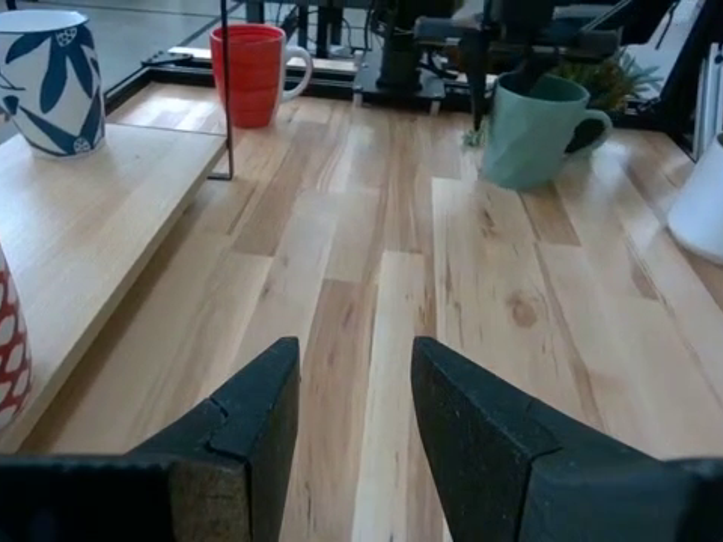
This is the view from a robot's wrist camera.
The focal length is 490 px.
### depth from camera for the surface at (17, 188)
The camera is 361 millimeters from the surface at (17, 188).

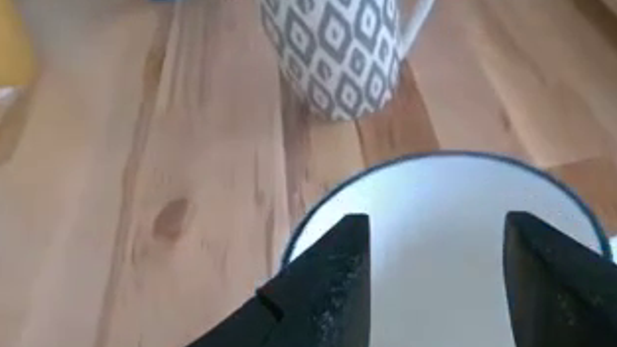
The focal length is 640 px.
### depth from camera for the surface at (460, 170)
The camera is 188 millimeters from the surface at (460, 170).

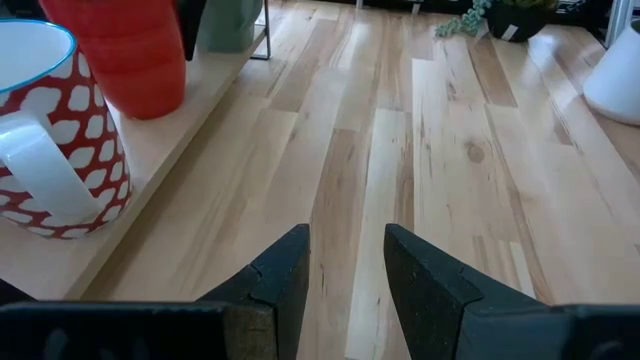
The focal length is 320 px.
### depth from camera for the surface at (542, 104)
The camera is 409 millimeters from the surface at (542, 104).

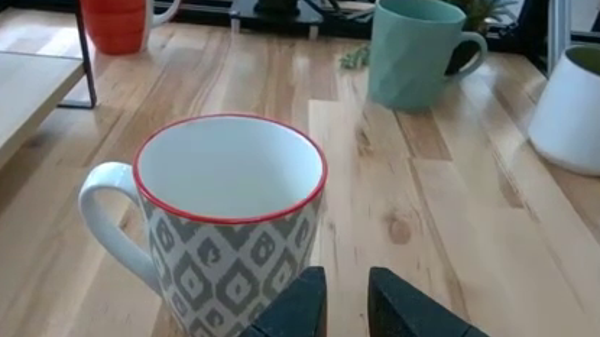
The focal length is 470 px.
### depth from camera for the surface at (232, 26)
The camera is 659 millimeters from the surface at (232, 26).

